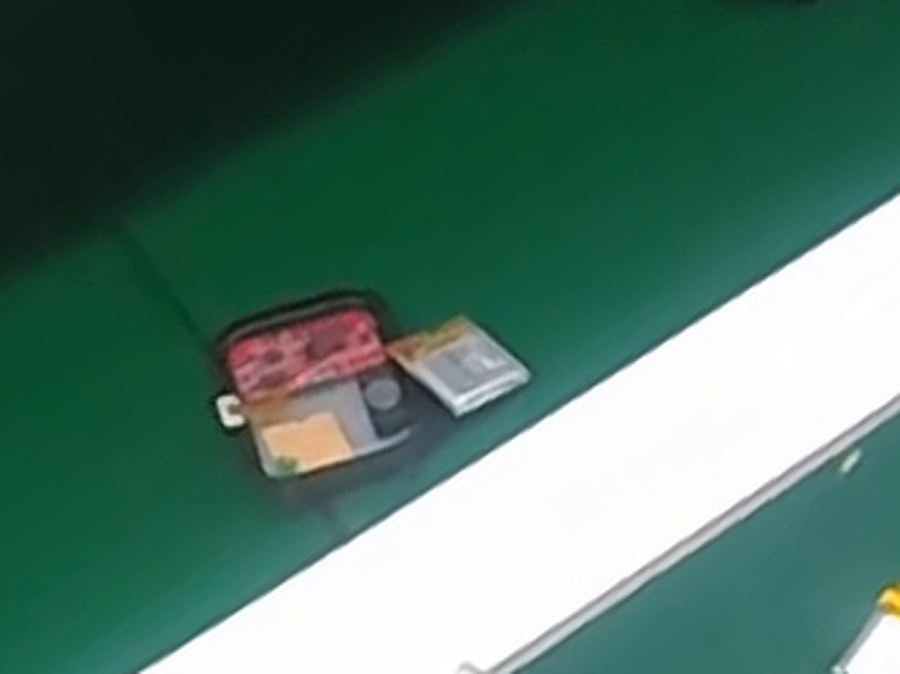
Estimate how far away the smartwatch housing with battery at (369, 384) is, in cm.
36.2
